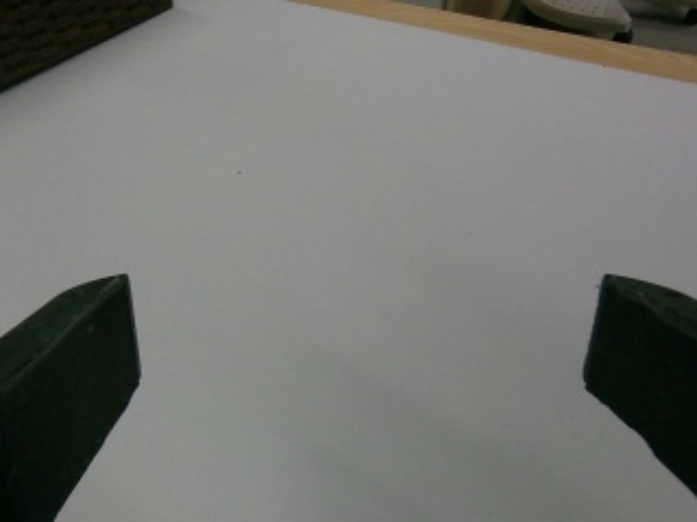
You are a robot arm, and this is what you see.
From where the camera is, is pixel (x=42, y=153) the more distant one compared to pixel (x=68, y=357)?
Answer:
yes
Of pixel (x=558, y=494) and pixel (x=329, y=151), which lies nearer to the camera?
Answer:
pixel (x=558, y=494)
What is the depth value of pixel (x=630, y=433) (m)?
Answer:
0.182 meters
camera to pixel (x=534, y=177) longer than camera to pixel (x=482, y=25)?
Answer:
no
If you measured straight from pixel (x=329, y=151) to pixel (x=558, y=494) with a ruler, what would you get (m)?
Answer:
0.224 meters
